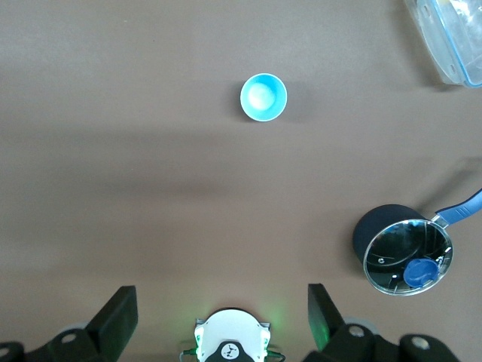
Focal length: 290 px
Query: Is the sky-blue cup @ (x=263, y=92) found on the right side of the jaws from the camera's view?
Result: yep
Query: In this picture, how far from the camera is the sky-blue cup @ (x=263, y=92) (millimetres)? Leave out the unit.
Result: 537
Query: Vertically, in the tool's frame, how far is it from the tool tip's line to the sky-blue cup @ (x=263, y=92) (millimetres)? Leave out the unit. Positive means up.
Result: +180
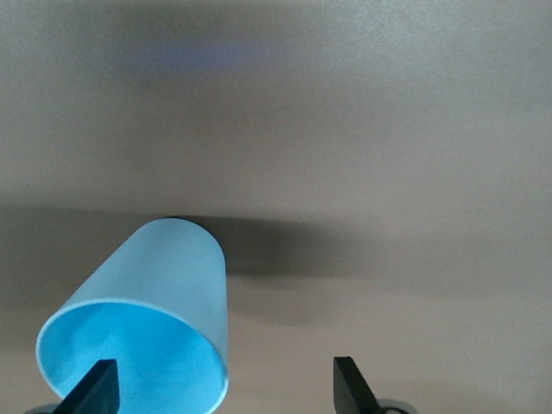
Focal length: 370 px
Query: Is the sky-blue cup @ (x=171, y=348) found on the right side of the jaws from the camera's view?
Result: nope
Query: In this picture, how far from the camera is the sky-blue cup (millimetres)? Leave out the unit.
Result: 193
